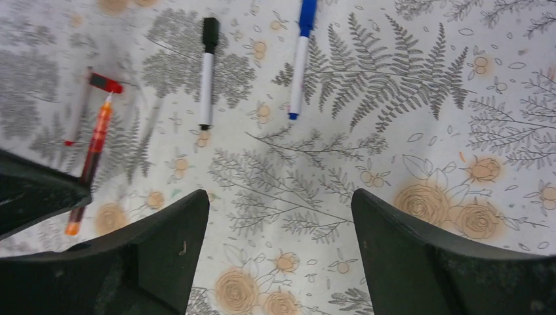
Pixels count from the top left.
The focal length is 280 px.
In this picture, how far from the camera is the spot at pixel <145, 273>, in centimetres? About 8.2 cm
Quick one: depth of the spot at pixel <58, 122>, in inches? About 12.1 in
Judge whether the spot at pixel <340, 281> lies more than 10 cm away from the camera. Yes
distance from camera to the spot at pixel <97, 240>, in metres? About 0.083 m
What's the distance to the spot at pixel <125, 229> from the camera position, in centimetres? About 9.2 cm
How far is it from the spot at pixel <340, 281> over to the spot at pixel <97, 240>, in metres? About 0.197 m
